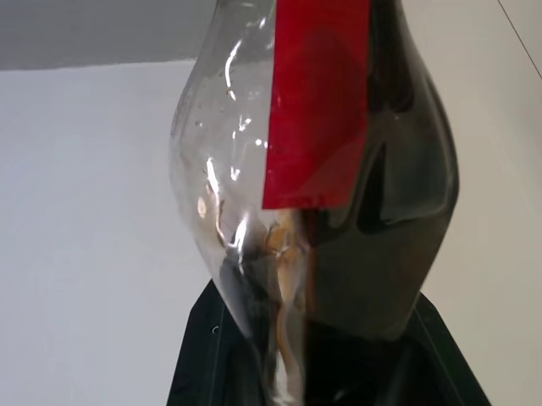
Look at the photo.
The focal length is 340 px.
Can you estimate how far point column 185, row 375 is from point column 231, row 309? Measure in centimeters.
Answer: roughly 1.5 cm
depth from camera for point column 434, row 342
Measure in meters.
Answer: roughly 0.066 m
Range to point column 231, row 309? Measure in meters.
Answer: roughly 0.068 m
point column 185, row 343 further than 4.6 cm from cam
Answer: yes
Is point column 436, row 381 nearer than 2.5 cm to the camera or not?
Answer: no
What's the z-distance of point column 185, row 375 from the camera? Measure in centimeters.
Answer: roughly 5.8 cm
